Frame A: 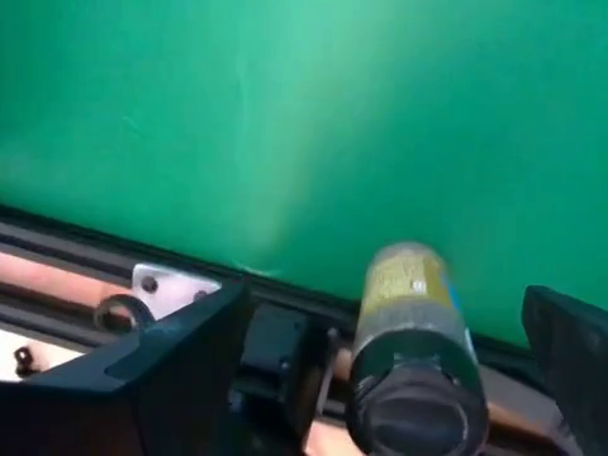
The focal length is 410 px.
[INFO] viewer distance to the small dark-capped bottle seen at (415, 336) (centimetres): 13.1
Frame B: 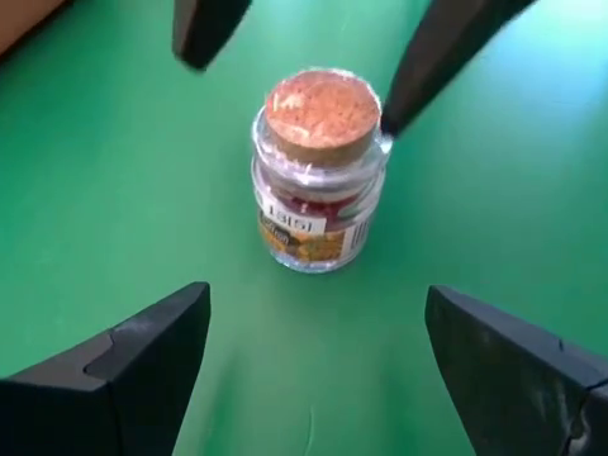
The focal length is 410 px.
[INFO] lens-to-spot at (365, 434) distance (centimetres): 11.9
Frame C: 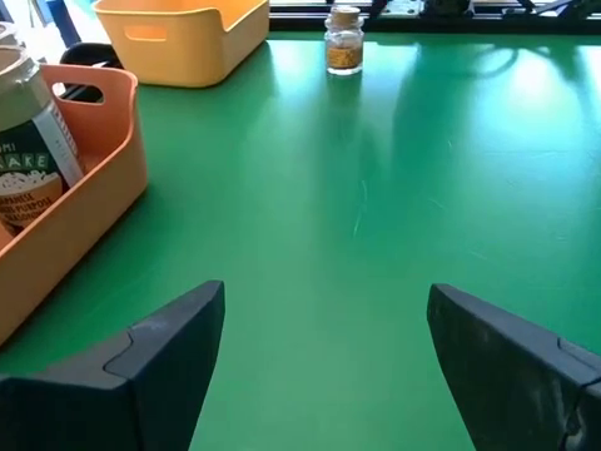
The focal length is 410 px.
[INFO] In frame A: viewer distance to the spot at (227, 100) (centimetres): 21.1
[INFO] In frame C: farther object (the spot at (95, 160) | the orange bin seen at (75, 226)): spot at (95, 160)
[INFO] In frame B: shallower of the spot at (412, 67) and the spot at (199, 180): spot at (412, 67)
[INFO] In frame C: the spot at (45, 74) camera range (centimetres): 29.0
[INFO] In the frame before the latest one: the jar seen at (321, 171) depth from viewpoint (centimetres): 10.2
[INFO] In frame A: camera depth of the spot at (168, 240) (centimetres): 24.5
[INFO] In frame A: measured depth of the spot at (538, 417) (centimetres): 19.0
